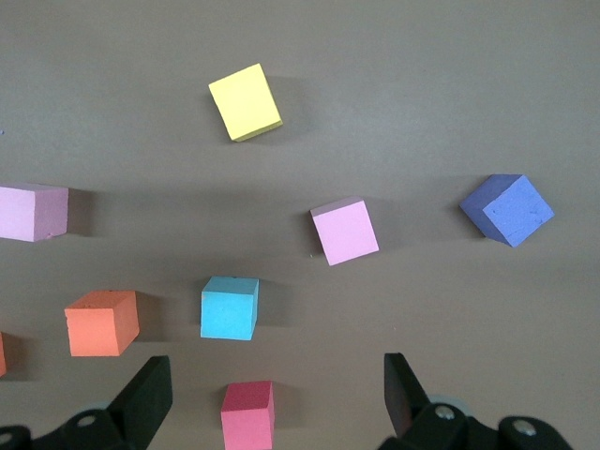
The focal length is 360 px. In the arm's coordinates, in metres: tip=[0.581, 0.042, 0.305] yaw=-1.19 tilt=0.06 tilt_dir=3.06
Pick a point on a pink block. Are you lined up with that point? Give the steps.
Pink block: pixel (342, 222)
Where the gripper would land: (297, 232)
Offset right in the image ≈ 0.052 m
Offset up in the image ≈ 0.022 m
Image right, in the arm's axes = (cos(yaw), sin(yaw)) = (cos(-1.19), sin(-1.19)) = (0.372, -0.928)
Image up, in the arm's axes = (-sin(yaw), cos(yaw)) = (0.928, 0.372)
Move = offset right · image right + offset up · image up = 0.052 · (0.372, -0.928) + 0.022 · (0.928, 0.372) = (0.040, -0.040) m
Goal = tip + move = (0.581, 0.042) + (0.040, -0.040) = (0.621, 0.002) m
Length of the move = √(0.040² + (-0.040)²) = 0.057 m
Lined up (within 0.02 m)? 0.057 ≥ 0.02, so no
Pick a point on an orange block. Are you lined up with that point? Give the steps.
Orange block: pixel (103, 323)
Where the gripper would land: (297, 232)
Offset right in the image ≈ -0.231 m
Offset up in the image ≈ -0.098 m
Image right, in the arm's axes = (cos(yaw), sin(yaw)) = (cos(-1.19), sin(-1.19)) = (0.372, -0.928)
Image up, in the arm's axes = (-sin(yaw), cos(yaw)) = (0.928, 0.372)
Move = offset right · image right + offset up · image up = -0.231 · (0.372, -0.928) + (-0.098) · (0.928, 0.372) = (-0.177, 0.178) m
Goal = tip + move = (0.581, 0.042) + (-0.177, 0.178) = (0.404, 0.220) m
Length of the move = √((-0.177)² + 0.178²) = 0.251 m
Lined up (within 0.02 m)? 0.251 ≥ 0.02, so no
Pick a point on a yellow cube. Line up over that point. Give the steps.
Yellow cube: pixel (242, 96)
Where the gripper would land: (297, 232)
Offset right in the image ≈ -0.055 m
Offset up in the image ≈ 0.159 m
Image right, in the arm's axes = (cos(yaw), sin(yaw)) = (cos(-1.19), sin(-1.19)) = (0.372, -0.928)
Image up, in the arm's axes = (-sin(yaw), cos(yaw)) = (0.928, 0.372)
Move = offset right · image right + offset up · image up = -0.055 · (0.372, -0.928) + 0.159 · (0.928, 0.372) = (0.127, 0.110) m
Goal = tip + move = (0.581, 0.042) + (0.127, 0.110) = (0.708, 0.152) m
Length of the move = √(0.127² + 0.110²) = 0.168 m
Lined up already (within 0.02 m)? 0.168 ≥ 0.02, so no
